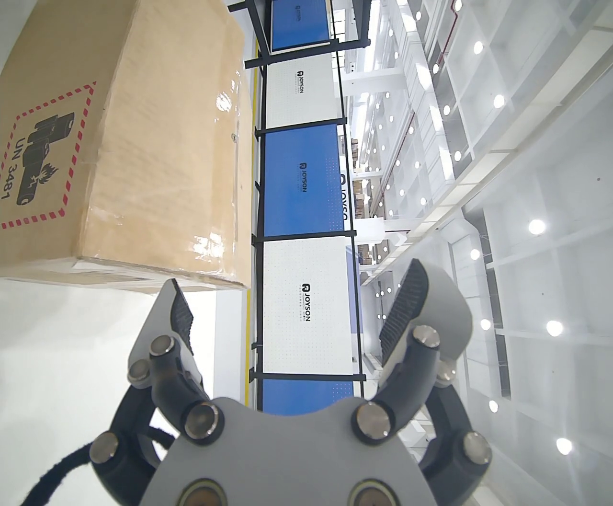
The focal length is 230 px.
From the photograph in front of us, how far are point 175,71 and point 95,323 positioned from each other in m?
0.292

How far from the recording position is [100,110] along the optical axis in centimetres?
12.5

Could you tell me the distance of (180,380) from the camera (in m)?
0.068

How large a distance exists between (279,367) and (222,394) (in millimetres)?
674

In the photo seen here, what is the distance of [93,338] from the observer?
0.268m

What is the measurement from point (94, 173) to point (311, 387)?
2459 millimetres

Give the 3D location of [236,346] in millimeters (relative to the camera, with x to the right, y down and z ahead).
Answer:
(-544, 811, 1975)

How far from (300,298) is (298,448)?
7.821ft

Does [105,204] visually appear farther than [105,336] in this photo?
No

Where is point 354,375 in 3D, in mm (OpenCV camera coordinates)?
(504, 1162, 2151)

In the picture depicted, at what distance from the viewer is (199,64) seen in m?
0.200

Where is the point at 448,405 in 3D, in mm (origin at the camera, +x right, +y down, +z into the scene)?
(43, 44, 64)

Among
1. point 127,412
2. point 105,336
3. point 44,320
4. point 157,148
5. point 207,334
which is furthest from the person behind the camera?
point 207,334

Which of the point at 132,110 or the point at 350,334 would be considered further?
the point at 350,334

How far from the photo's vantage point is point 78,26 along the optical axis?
0.143 m

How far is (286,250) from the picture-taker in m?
2.501

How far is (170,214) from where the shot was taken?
164 mm

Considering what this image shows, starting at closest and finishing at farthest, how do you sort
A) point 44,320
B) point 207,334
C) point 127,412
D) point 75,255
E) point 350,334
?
point 127,412, point 75,255, point 44,320, point 207,334, point 350,334

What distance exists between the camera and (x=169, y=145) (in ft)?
0.543

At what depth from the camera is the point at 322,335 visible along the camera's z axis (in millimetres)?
2286

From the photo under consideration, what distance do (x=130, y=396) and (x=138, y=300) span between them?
1.063 ft

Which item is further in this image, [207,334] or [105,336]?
[207,334]

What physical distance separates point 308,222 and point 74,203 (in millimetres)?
2285
